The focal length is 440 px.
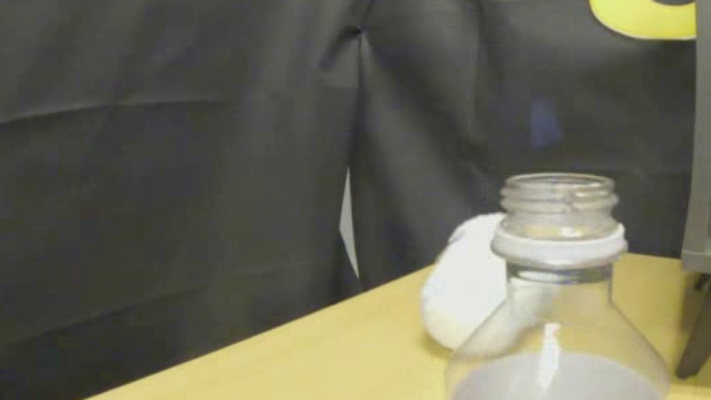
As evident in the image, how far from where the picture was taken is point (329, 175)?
1056mm

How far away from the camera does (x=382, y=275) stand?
46.81 inches

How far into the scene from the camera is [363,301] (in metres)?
0.616

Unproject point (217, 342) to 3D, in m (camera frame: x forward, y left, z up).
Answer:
(0.896, 0.340, -0.334)

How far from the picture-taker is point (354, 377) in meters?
0.406

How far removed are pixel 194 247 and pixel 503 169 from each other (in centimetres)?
69.4

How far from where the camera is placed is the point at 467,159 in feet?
3.121

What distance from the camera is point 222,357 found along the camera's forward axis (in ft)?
1.548

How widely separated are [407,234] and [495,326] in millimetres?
1000

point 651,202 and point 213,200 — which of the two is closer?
point 651,202

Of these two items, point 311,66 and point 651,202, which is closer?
point 651,202

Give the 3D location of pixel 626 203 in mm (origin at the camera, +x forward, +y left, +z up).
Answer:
(702, -513, -1)

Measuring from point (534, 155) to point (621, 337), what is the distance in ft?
2.687

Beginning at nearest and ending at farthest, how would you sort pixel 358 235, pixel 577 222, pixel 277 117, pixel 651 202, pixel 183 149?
1. pixel 577 222
2. pixel 651 202
3. pixel 183 149
4. pixel 277 117
5. pixel 358 235

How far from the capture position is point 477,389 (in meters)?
0.098

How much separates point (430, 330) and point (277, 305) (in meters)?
0.630

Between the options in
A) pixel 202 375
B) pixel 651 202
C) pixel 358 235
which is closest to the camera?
pixel 202 375

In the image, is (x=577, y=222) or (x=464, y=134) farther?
(x=464, y=134)

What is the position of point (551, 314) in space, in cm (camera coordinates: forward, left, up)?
(9.4, -4.7, -3.3)

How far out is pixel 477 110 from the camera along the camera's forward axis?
91.3 centimetres

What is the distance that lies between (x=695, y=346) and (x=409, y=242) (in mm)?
845

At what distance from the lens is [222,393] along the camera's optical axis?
1.294 feet

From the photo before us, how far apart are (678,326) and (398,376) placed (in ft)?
1.156
